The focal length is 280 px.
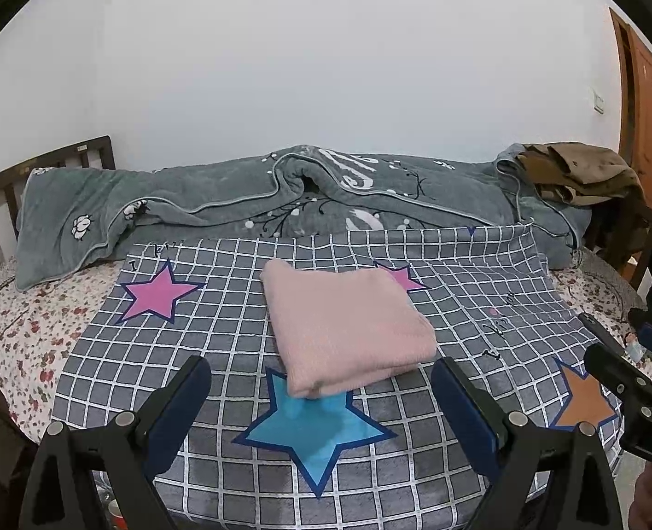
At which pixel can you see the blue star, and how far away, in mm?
(314, 430), 275 mm

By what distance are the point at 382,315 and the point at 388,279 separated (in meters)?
0.100

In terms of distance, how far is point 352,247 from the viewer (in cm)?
64.3

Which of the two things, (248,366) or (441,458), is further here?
(248,366)

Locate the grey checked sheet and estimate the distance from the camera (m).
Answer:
(243, 329), 0.419 m

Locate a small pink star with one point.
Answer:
(402, 278)

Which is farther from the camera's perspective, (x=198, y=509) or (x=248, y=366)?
(x=248, y=366)

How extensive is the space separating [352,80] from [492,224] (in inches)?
26.62

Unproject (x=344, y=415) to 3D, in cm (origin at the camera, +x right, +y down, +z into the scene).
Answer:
(2.2, 17.2, 29.2)

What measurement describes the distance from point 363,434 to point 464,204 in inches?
24.41

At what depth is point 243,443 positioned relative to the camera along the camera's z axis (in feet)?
0.846

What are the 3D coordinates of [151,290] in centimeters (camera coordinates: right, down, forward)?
(-34.3, 4.6, 47.8)

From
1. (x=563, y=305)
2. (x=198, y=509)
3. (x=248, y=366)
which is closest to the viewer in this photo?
(x=198, y=509)

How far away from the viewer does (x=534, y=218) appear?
614 mm

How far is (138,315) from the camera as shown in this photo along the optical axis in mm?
420

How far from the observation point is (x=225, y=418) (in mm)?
279

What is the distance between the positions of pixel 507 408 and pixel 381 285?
27.4 centimetres

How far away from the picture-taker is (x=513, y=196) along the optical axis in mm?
668

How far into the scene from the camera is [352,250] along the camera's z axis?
0.637 metres

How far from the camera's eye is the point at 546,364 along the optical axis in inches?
12.68
